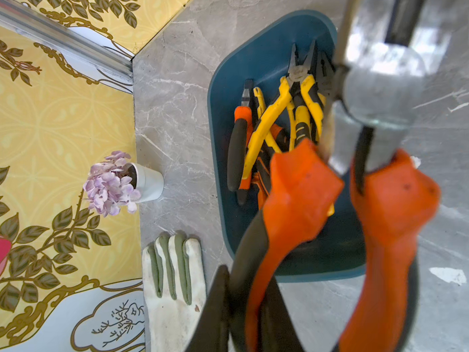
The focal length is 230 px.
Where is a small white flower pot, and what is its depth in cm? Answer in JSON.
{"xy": [149, 186], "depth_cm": 39.6}
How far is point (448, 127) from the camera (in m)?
0.202
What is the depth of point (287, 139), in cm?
27.1
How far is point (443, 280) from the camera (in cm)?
18.8
